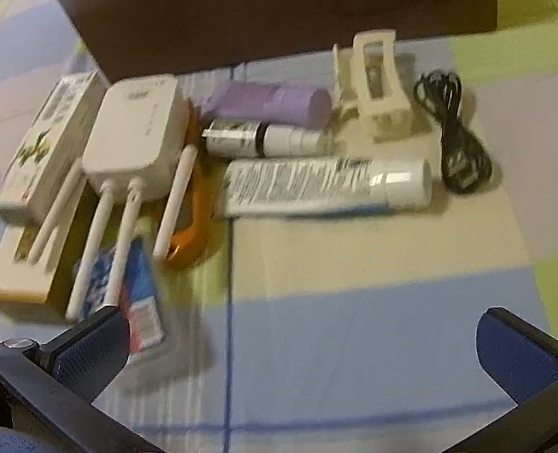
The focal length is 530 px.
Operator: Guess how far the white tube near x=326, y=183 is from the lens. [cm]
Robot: Its depth is about 32.3 centimeters.
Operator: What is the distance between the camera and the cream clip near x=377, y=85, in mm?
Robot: Somewhere near 342 millimeters.
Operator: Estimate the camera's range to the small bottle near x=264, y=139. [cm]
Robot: Maybe 35.0 centimeters.
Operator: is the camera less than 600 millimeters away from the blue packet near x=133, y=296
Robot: yep
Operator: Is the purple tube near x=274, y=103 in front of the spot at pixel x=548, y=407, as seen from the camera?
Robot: nope
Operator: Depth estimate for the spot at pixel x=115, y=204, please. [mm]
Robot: 350 millimeters from the camera.
